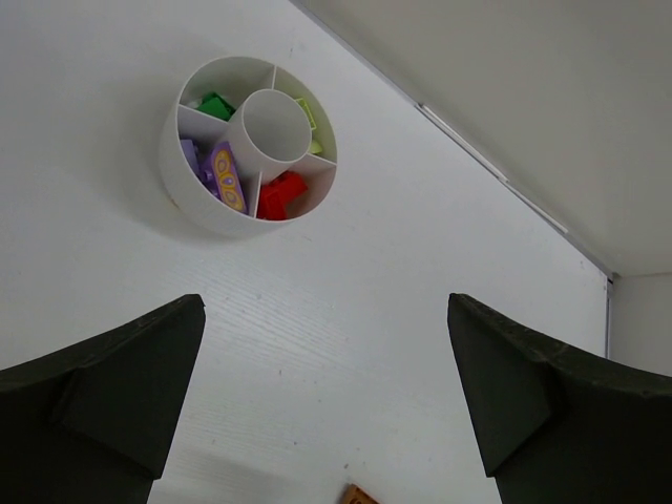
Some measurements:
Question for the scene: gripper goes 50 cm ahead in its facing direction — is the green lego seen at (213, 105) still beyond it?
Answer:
No
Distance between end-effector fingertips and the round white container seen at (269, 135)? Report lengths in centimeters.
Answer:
26.9 cm
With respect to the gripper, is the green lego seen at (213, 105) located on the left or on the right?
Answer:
Left
